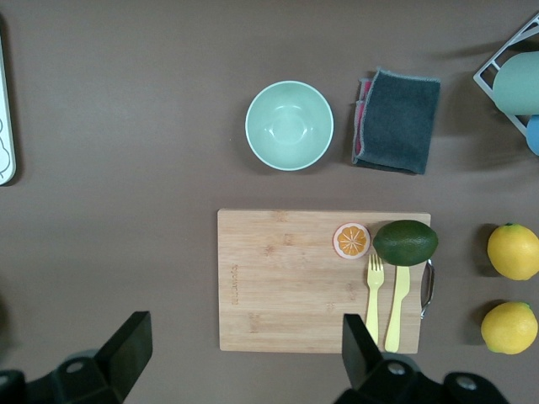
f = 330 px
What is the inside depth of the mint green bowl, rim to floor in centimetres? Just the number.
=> 4.0
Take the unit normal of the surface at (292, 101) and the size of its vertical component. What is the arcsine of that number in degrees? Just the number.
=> 47
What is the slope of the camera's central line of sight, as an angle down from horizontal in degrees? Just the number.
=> 82
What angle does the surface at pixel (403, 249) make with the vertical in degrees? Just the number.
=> 72
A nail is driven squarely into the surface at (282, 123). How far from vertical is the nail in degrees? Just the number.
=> 10
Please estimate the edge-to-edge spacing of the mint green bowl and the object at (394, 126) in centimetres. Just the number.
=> 3.7
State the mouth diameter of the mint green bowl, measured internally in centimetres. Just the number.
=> 11.1
